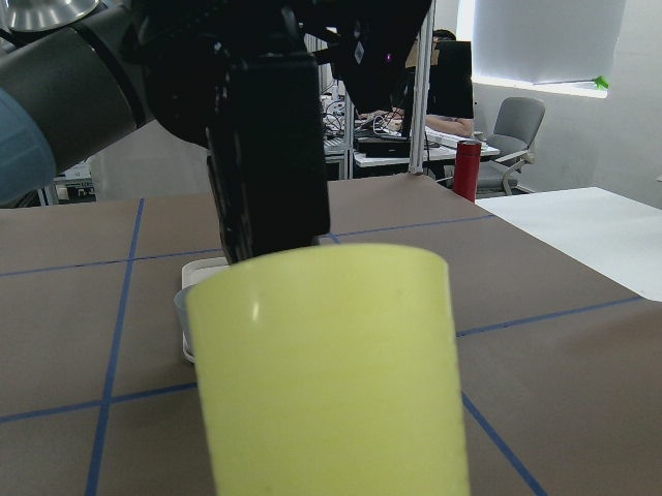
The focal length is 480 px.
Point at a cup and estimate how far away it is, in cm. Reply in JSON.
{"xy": [327, 353], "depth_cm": 12.1}
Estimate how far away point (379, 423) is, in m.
0.12
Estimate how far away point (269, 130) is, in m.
0.18
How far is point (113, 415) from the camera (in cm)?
53.6
